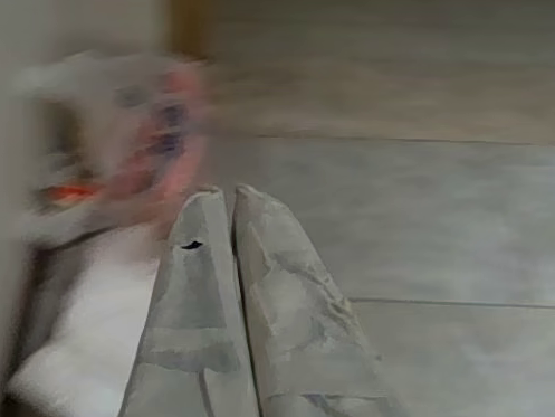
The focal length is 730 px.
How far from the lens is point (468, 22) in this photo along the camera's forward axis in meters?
1.662

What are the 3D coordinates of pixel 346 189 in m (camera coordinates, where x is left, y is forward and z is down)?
(-0.111, 1.282, -0.031)

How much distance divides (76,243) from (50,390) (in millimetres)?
337

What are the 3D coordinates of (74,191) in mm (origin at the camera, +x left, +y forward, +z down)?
(302, 1051, -25)

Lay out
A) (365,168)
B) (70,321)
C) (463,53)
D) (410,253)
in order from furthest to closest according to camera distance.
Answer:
(463,53) > (365,168) > (410,253) > (70,321)

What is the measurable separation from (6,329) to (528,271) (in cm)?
79.2

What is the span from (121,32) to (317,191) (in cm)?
42.0

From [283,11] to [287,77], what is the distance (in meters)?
0.232

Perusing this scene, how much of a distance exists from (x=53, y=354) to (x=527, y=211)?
2.712ft

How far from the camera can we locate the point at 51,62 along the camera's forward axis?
113.1cm

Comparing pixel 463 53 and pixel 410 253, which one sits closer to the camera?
pixel 410 253

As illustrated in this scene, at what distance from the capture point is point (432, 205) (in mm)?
1277

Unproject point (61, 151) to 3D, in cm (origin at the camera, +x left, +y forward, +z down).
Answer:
(33.7, 110.9, -8.9)

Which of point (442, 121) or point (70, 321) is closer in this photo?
point (70, 321)

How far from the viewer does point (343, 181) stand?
1.295m

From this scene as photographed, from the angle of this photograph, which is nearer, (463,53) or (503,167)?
(503,167)

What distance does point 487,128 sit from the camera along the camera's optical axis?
1.429 metres

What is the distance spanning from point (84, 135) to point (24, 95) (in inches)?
4.18

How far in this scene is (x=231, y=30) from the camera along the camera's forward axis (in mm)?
1577

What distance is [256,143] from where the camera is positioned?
52.68 inches

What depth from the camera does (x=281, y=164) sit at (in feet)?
4.289

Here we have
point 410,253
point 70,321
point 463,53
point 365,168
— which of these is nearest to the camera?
point 70,321

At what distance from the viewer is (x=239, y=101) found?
4.655 feet
